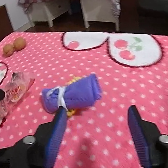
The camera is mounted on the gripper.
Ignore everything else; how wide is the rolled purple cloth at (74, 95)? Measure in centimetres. Best guess: 3 cm.
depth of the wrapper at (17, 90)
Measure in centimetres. The wrapper at (17, 90) sits about 23 cm away.
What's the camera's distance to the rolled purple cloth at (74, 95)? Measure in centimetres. Estimated at 20 cm.
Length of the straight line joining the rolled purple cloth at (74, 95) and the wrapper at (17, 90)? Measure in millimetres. It comes to 99 mm.
